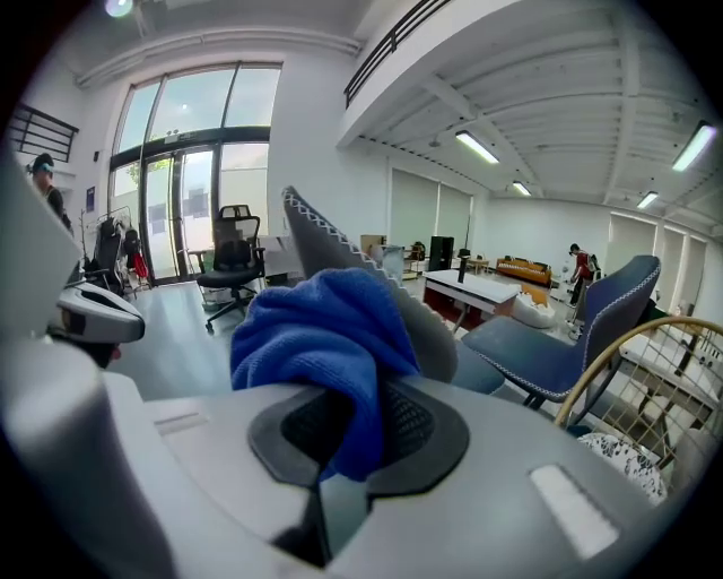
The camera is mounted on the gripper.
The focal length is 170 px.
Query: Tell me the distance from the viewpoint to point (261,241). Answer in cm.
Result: approximately 171.8 centimetres
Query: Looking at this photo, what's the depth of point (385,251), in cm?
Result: approximately 300.6 centimetres
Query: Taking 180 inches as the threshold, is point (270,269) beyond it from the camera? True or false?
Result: false
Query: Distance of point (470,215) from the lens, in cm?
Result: approximately 463.9 centimetres
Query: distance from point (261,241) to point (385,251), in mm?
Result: approximately 2005 millimetres
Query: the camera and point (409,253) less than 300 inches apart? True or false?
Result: true
